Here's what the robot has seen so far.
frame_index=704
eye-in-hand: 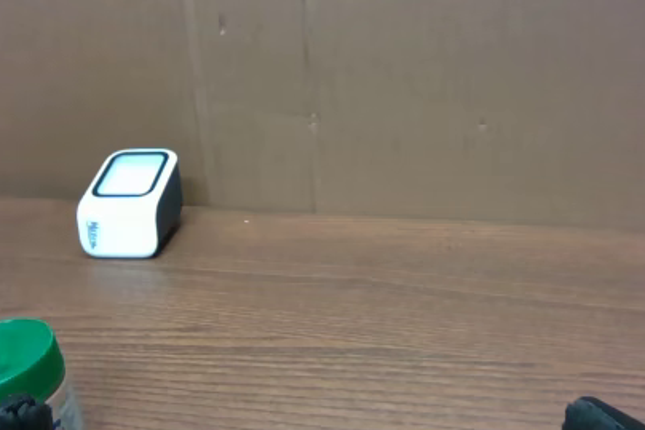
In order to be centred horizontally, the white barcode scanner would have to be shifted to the right.
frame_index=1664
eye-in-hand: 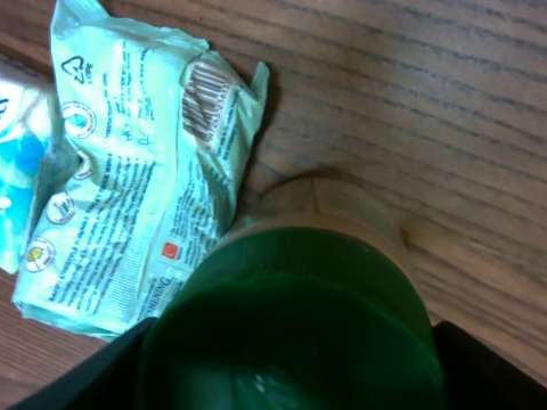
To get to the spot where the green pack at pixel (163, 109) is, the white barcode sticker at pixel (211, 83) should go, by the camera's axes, 0.017 metres left, 0.008 metres down and 0.003 metres forward.
